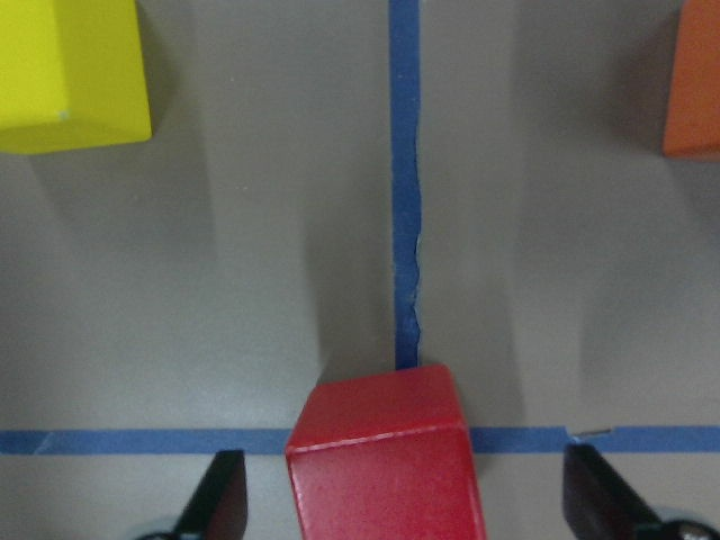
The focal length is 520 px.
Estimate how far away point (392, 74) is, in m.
0.172
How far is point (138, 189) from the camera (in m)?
0.182
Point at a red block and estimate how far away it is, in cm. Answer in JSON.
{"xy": [378, 452], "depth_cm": 13.7}
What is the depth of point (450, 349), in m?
0.182
